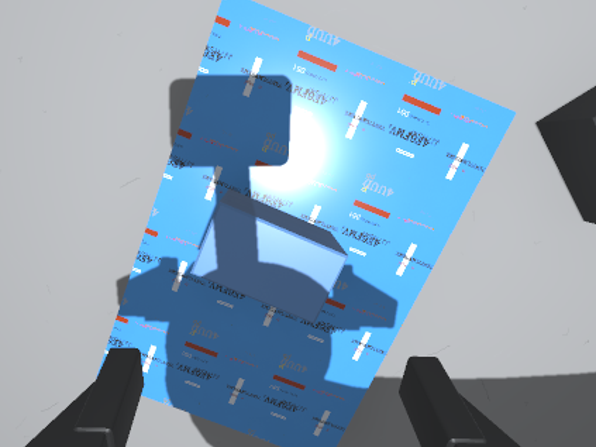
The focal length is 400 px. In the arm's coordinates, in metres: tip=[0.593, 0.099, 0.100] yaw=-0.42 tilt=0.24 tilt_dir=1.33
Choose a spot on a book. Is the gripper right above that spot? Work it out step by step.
Book: pixel (317, 167)
Spot straight below the gripper: (270, 294)
Gap right in the image ~ 0.024 m
Gap up in the image ~ 0.054 m
Image right, in the arm's axes = (cos(yaw), sin(yaw)) = (cos(-0.42), sin(-0.42)) = (0.913, -0.408)
Image up, in the arm's axes = (-sin(yaw), cos(yaw)) = (0.408, 0.913)
Move = gap right * image right + gap up * image up = 0.024 * (0.913, -0.408) + 0.054 * (0.408, 0.913) = (0.044, 0.040) m
Target = tip + move = (0.593, 0.099) + (0.044, 0.040) = (0.637, 0.139) m
Length of the move = sqrt(0.044**2 + 0.040**2) = 0.059 m
Lined up (within 0.02 m)? 0.059 >= 0.02, so no
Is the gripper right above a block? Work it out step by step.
Block: pixel (269, 255)
Spot straight below the gripper: (270, 294)
Gap right in the image ~ -0.001 m
Gap up in the image ~ 0.018 m
Image right, in the arm's axes = (cos(yaw), sin(yaw)) = (cos(-0.42), sin(-0.42)) = (0.913, -0.408)
Image up, in the arm's axes = (-sin(yaw), cos(yaw)) = (0.408, 0.913)
Move = gap right * image right + gap up * image up = -0.001 * (0.913, -0.408) + 0.018 * (0.408, 0.913) = (0.006, 0.017) m
Target = tip + move = (0.593, 0.099) + (0.006, 0.017) = (0.599, 0.116) m
Length of the move = sqrt(0.006**2 + 0.017**2) = 0.018 m
Lined up (within 0.02 m)? 0.018 < 0.02, so yes
